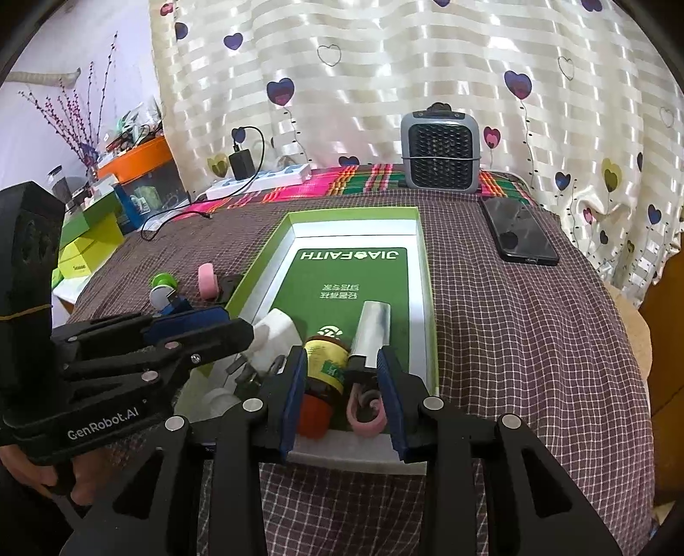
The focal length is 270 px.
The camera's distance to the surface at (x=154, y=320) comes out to 12.9 centimeters.
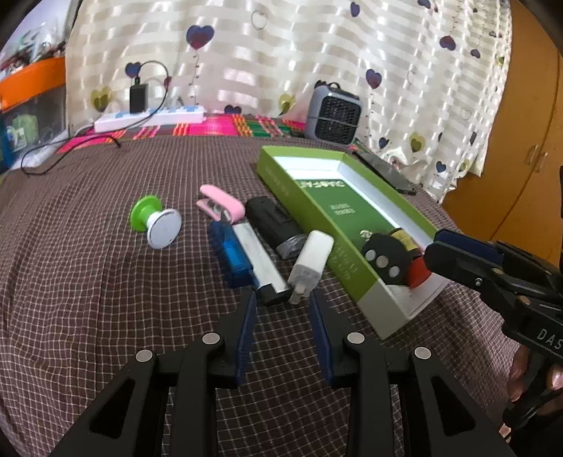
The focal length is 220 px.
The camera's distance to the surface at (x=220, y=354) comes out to 7.0 centimeters.
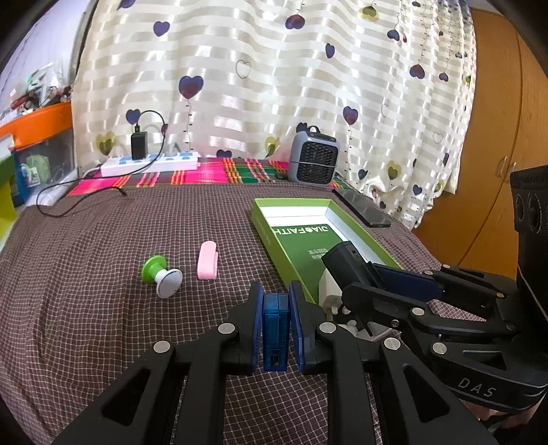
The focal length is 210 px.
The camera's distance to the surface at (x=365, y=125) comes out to 60.5 centimeters.
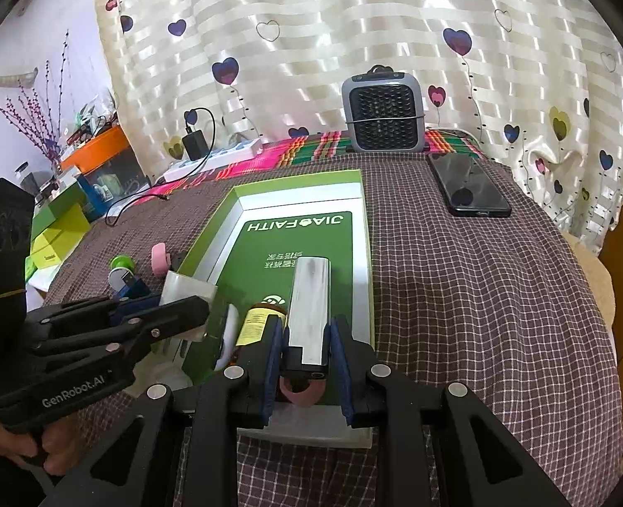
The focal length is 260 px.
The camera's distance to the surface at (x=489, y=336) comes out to 12.6 centimeters.
